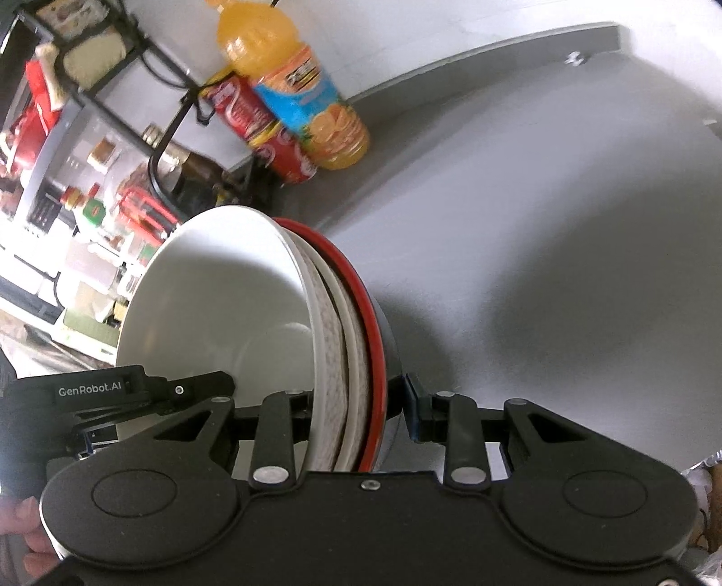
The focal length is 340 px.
If you measured straight from the spot at [213, 325] to the spot at [651, 214] with a ruler, what would you get?
14.4 inches

How far does the spot at [150, 87] sit from the spot at [542, 369]?
21.8 inches

I'm wondering how far the spot at [651, 229] is from the spot at [338, 23].
16.1 inches

